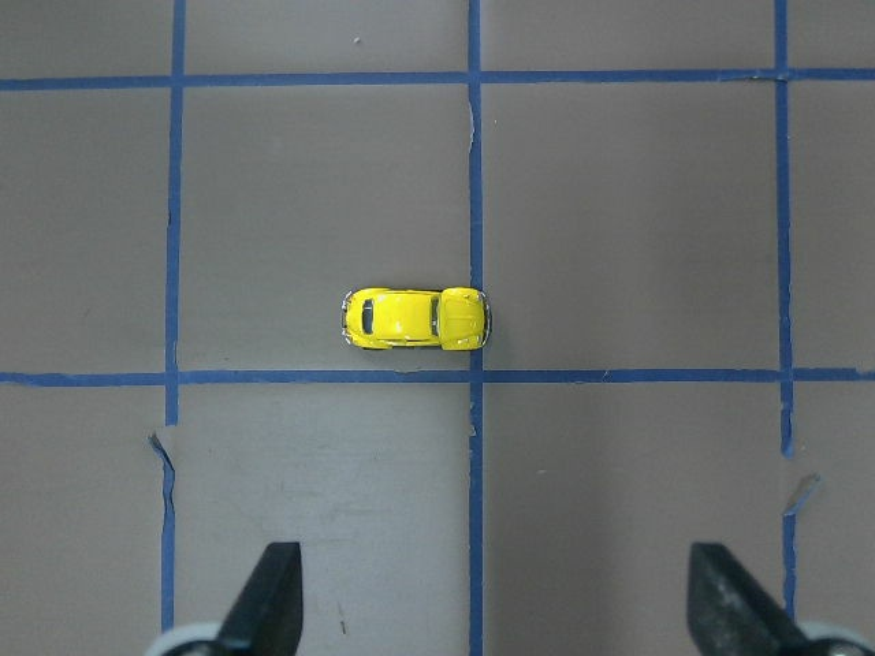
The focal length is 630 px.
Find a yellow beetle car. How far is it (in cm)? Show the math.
Position in the image: (451, 320)
Opposite edges: (342, 319), (490, 319)
Size in the image = 490 - 342 = 148 px
Actual size ≈ 11.2 cm
Distance from the camera = focal length * actual size / size in the image = 630 * 11.2 / 148 = 47.7 cm
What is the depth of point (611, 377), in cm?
49.2
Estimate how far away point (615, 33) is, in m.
0.501
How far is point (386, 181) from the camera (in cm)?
50.1
